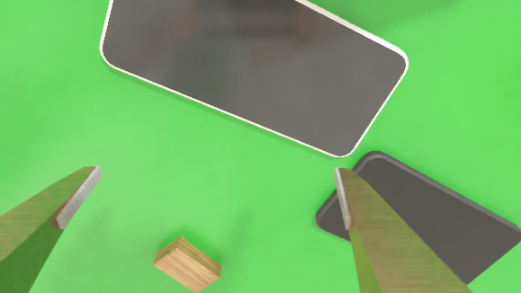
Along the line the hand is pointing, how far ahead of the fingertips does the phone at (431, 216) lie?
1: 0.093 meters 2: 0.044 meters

1: 0.093 meters

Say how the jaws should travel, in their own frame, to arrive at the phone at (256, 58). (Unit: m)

right by 0.010 meters; up by 0.015 meters; forward by 0.088 meters

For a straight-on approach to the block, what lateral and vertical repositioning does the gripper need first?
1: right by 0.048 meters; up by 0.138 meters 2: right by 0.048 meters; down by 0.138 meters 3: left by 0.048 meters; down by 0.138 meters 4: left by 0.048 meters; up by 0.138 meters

3: left by 0.048 meters; down by 0.138 meters

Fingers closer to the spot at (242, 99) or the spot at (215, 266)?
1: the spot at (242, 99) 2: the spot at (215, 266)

1: the spot at (242, 99)

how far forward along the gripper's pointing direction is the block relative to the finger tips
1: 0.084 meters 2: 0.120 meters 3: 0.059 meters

1: 0.084 meters

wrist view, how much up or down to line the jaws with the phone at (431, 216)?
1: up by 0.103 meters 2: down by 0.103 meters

2: down by 0.103 meters

